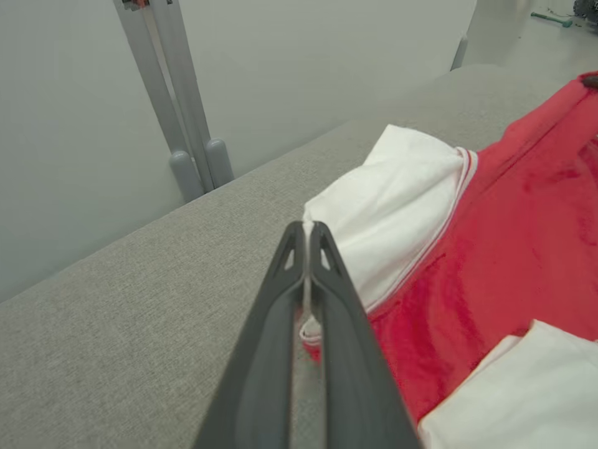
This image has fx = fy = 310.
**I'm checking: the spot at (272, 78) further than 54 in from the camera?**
no

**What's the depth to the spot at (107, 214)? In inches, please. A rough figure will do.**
It's roughly 21 in from the lens.

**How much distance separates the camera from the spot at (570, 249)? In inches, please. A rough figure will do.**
10 in or so.

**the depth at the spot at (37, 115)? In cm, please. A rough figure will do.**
38 cm, roughly.

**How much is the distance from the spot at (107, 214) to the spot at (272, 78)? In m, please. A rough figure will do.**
Just about 0.40 m.

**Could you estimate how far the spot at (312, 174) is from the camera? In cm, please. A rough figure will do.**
32 cm from the camera.

